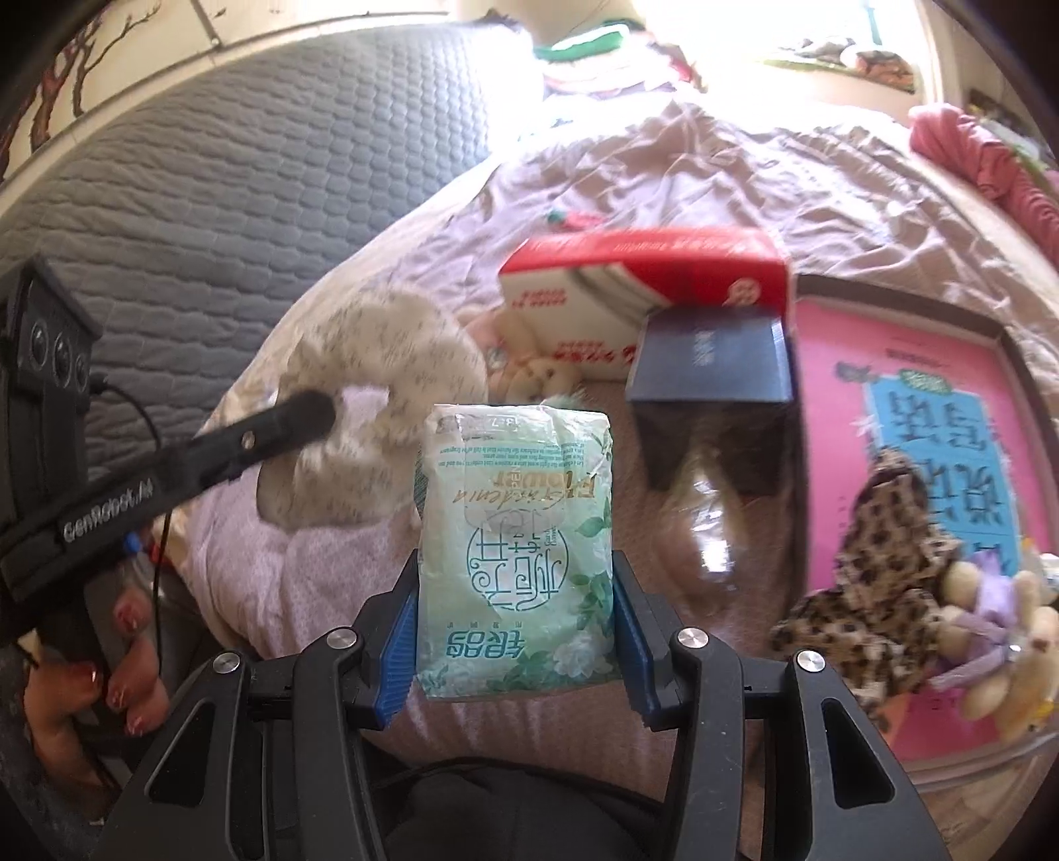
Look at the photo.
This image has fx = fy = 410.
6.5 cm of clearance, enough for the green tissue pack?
yes

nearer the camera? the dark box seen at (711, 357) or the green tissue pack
the green tissue pack

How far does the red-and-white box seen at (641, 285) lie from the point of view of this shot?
20.5 cm

